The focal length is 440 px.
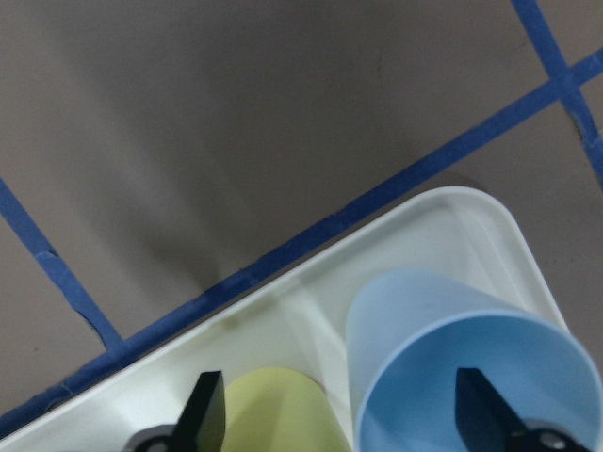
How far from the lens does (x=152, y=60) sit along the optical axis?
7.25 inches

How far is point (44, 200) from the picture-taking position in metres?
0.191

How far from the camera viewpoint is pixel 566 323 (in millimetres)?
221

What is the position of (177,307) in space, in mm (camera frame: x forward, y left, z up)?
(204, 59, -37)

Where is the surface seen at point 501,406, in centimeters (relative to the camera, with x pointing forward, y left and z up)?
(12.1, -5.5, -5.0)

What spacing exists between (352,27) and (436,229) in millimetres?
97

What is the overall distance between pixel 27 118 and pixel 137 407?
139 millimetres

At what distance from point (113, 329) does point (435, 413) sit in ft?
0.489

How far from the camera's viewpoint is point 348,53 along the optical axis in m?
0.190

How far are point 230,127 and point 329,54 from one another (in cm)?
5.3

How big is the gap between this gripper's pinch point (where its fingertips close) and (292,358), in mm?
52

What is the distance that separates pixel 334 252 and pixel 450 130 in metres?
0.077

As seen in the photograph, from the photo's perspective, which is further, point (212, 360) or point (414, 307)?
point (212, 360)

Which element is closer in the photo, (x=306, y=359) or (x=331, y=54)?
(x=331, y=54)

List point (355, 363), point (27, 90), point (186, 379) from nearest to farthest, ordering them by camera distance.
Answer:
point (355, 363) → point (27, 90) → point (186, 379)

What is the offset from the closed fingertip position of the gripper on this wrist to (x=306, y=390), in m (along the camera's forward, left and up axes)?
(0.032, 0.011, -0.014)

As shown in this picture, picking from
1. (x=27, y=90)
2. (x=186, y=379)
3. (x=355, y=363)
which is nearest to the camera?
(x=355, y=363)

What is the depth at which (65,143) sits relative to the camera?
0.187 m

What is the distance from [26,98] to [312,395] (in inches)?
6.90

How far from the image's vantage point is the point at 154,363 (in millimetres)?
203

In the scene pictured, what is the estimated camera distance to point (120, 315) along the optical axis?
7.97 inches

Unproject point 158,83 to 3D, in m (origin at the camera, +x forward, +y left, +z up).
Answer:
(0.186, 0.062, 0.062)

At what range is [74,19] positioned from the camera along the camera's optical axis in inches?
7.05

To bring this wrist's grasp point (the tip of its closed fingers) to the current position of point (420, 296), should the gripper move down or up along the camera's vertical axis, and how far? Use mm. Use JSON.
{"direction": "up", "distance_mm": 31}

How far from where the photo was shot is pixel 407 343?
0.125m

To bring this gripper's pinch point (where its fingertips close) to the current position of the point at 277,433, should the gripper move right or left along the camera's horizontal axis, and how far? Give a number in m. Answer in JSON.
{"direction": "left", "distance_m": 0.022}
